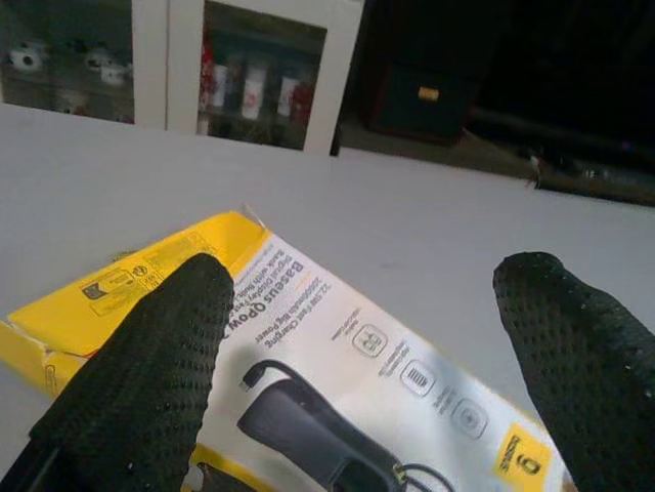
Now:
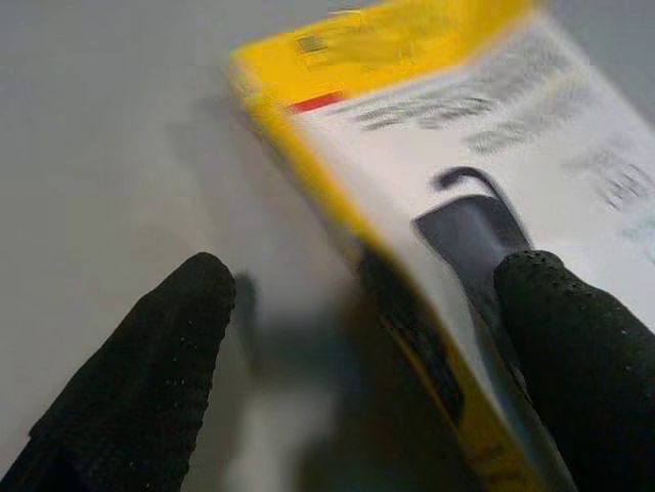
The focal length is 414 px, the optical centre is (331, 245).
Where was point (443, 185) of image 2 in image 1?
moved
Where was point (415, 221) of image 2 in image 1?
moved
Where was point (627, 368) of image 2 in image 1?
on the gripper
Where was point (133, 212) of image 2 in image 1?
out of view
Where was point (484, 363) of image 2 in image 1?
out of view
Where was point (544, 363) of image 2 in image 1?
on the gripper
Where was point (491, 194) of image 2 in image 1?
moved
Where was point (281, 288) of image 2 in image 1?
out of view
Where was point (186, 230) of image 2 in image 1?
out of view
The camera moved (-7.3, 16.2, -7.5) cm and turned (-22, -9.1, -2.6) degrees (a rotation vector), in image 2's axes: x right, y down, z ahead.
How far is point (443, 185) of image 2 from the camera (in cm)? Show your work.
Same point in image 1: it moved, so can't triangulate
Estimated depth ≈ 11.5 cm
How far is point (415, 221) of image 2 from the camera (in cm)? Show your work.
Same point in image 1: it moved, so can't triangulate
Estimated depth ≈ 10.5 cm
